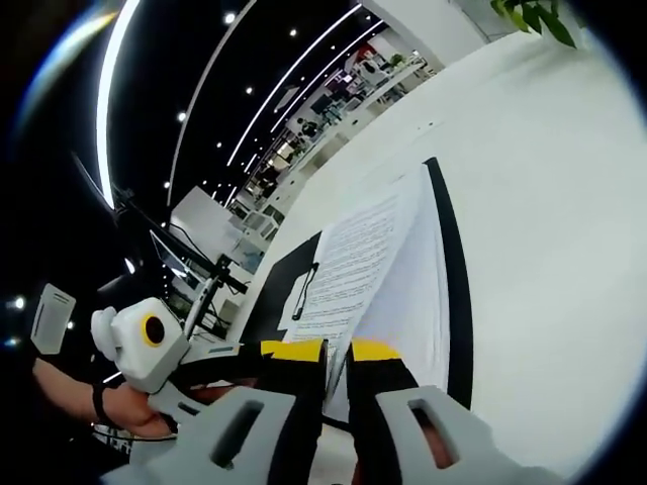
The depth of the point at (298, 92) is 4.992 meters.
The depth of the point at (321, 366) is 0.078 meters.
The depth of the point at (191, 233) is 3.916 meters.
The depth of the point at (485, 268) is 0.123 meters.
